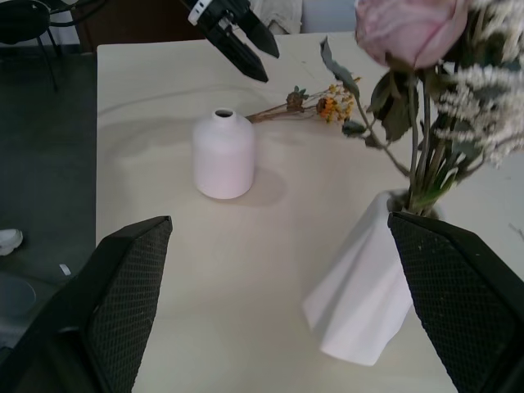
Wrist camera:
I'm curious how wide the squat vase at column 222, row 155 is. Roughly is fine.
7 cm
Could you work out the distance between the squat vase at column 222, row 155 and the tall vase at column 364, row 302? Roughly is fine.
20 cm
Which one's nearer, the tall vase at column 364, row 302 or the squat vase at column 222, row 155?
the tall vase
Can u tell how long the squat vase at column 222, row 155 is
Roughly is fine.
10 cm
